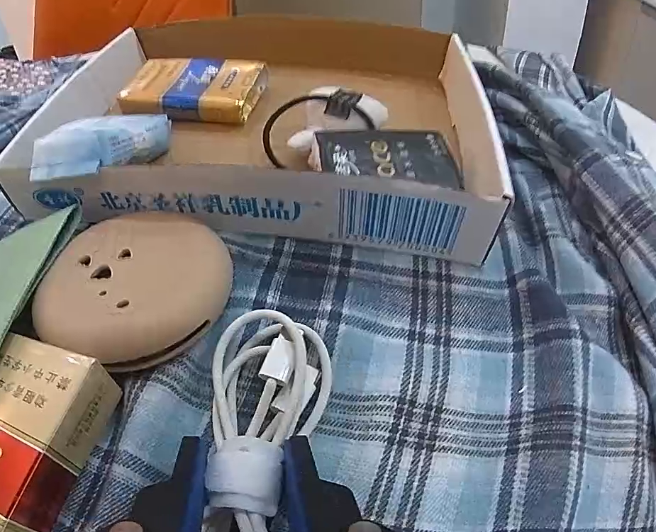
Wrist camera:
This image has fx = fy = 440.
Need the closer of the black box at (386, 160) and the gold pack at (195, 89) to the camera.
black box
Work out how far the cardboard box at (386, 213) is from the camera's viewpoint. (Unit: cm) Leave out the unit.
17.0
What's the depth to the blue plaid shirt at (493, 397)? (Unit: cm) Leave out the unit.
14.5
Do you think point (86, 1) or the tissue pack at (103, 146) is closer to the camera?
tissue pack at (103, 146)
